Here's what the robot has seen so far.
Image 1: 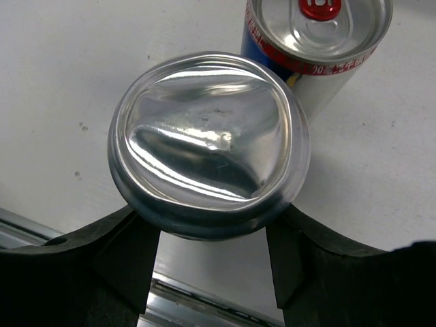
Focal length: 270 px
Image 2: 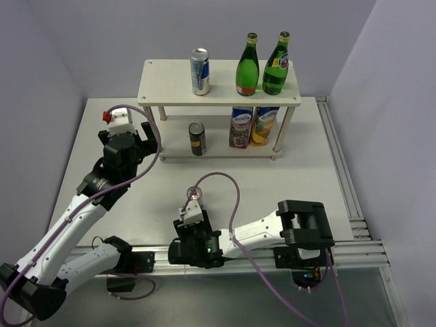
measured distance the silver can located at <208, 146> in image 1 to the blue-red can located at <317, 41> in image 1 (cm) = 5.5
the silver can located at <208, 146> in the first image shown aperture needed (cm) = 6.5
